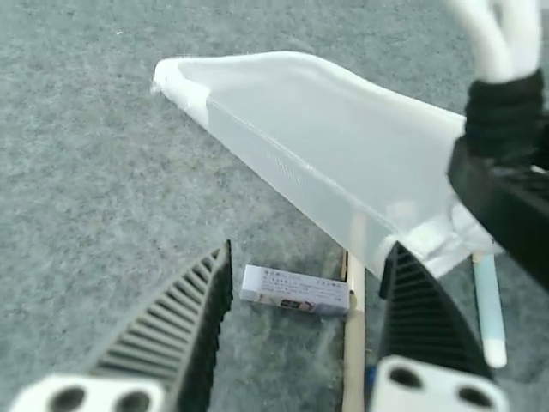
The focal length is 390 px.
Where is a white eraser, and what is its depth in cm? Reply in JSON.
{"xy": [294, 290], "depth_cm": 20.4}
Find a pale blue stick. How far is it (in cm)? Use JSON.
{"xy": [488, 300], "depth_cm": 22.1}
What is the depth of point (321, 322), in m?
0.207
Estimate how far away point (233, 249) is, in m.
0.221
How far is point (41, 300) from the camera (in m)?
0.199
